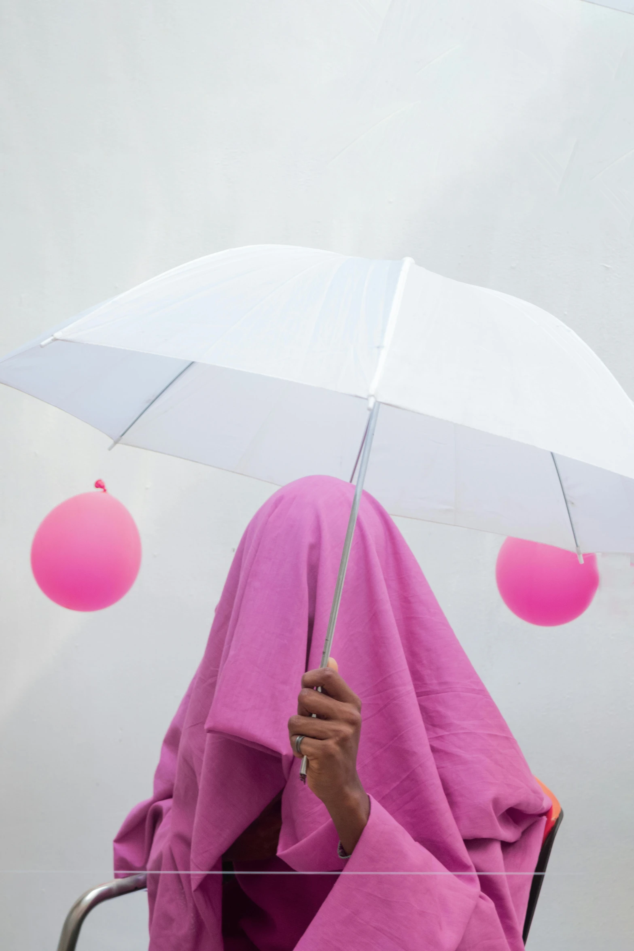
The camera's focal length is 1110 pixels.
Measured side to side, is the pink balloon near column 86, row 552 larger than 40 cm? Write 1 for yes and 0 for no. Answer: 0
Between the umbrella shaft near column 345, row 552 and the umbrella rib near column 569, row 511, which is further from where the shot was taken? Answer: umbrella rib
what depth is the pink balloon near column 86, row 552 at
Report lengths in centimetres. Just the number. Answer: 165
